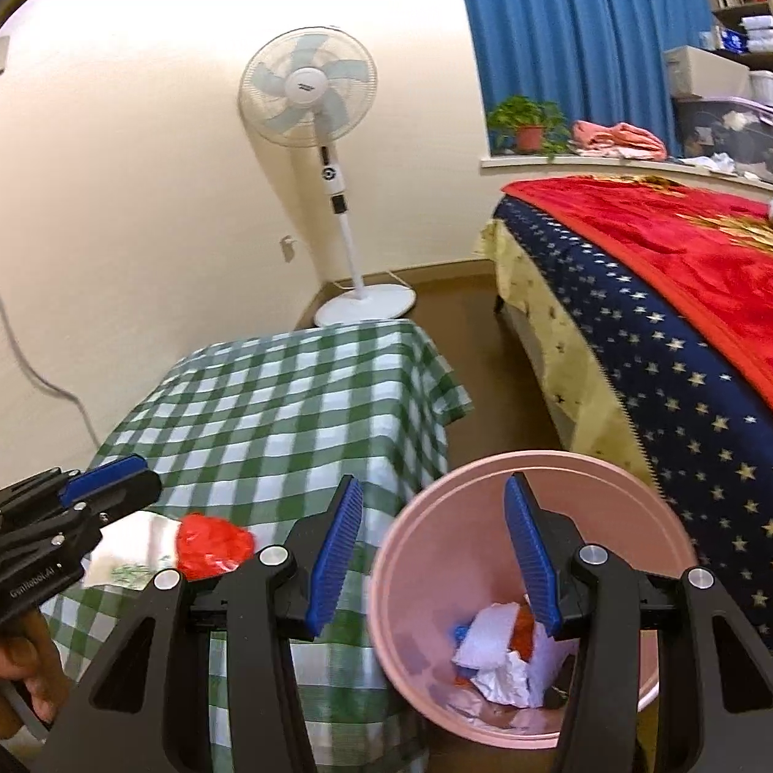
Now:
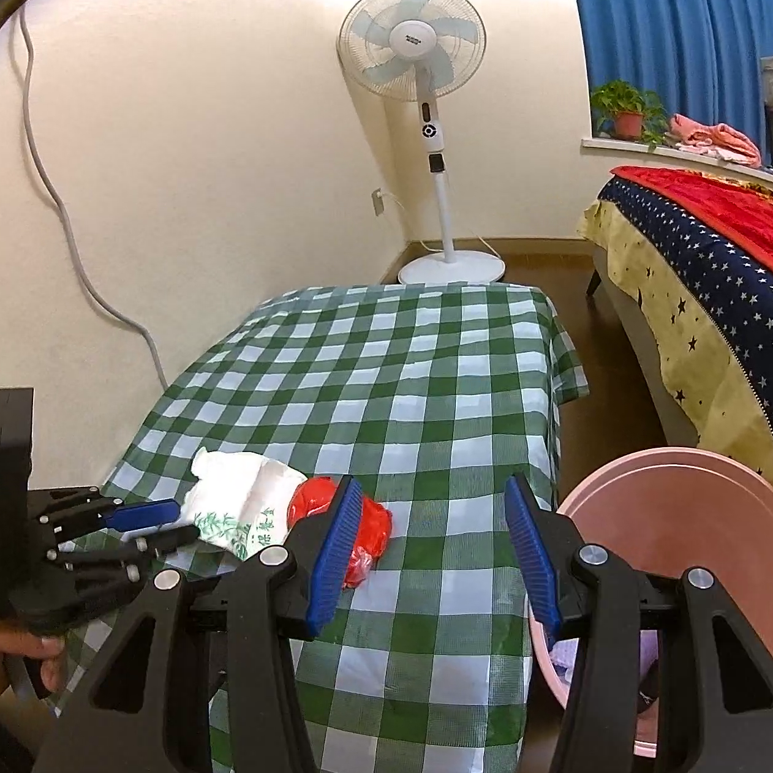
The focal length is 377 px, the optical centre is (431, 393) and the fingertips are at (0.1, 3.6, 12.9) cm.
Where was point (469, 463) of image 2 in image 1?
[320, 486]
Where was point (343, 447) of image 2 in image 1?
[229, 483]
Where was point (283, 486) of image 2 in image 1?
[167, 535]
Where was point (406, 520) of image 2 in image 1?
[268, 539]
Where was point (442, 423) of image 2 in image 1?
[304, 454]
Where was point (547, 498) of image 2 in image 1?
[388, 510]
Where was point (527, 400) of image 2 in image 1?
[376, 426]
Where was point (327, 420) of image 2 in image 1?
[219, 462]
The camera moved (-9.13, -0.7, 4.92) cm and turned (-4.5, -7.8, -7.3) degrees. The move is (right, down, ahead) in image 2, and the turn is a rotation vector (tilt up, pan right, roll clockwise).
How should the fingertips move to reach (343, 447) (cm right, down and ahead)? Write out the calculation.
In image 1: (229, 483)
Lens distortion: too large to triangulate
Depth ~ 32.2 cm
Right of the camera ~ -7.7 cm
Down from the camera ~ 4.7 cm
From the fingertips = (right, down, depth) - fingertips = (-7.7, 4.7, 32.2) - (0.1, 3.6, 12.9) = (-7.8, 1.1, 19.3) cm
Between the fingers? no
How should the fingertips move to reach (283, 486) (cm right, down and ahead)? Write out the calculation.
In image 1: (167, 535)
Lens distortion: too large to triangulate
Depth ~ 26.2 cm
Right of the camera ~ -11.1 cm
Down from the camera ~ 6.9 cm
From the fingertips = (right, down, depth) - fingertips = (-11.1, 6.9, 26.2) - (0.1, 3.6, 12.9) = (-11.2, 3.3, 13.3) cm
Between the fingers? no
